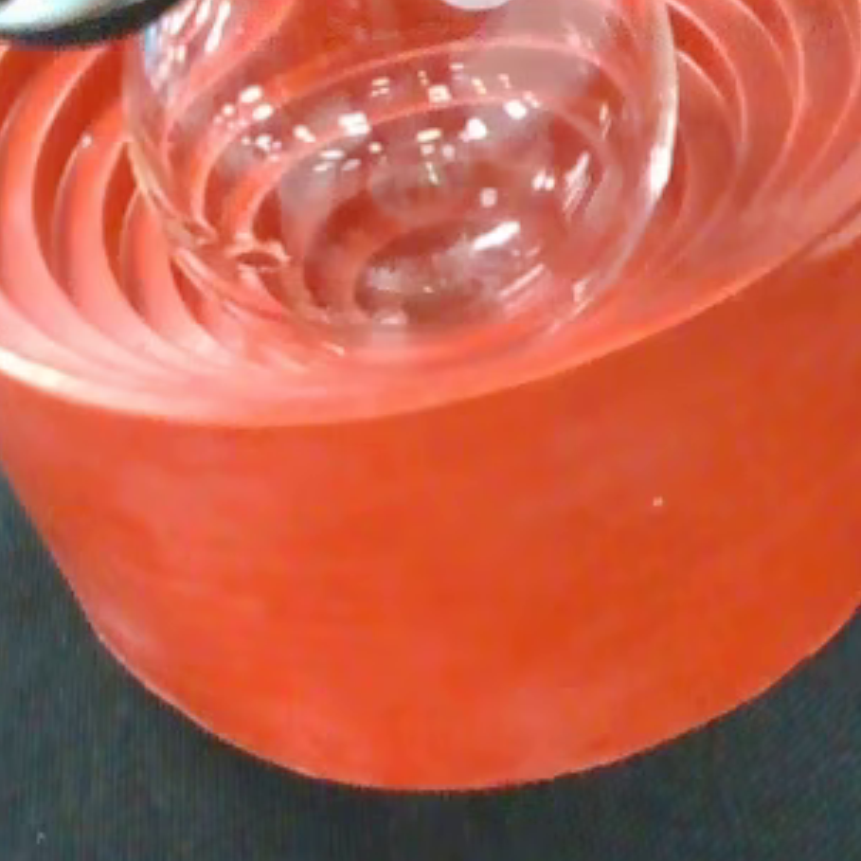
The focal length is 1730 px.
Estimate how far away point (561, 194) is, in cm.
14.8
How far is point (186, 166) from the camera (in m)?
0.151
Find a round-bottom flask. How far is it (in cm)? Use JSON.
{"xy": [402, 120], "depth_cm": 14.5}
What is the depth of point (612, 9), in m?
0.146
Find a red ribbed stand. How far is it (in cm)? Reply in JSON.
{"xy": [481, 572], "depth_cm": 13.3}
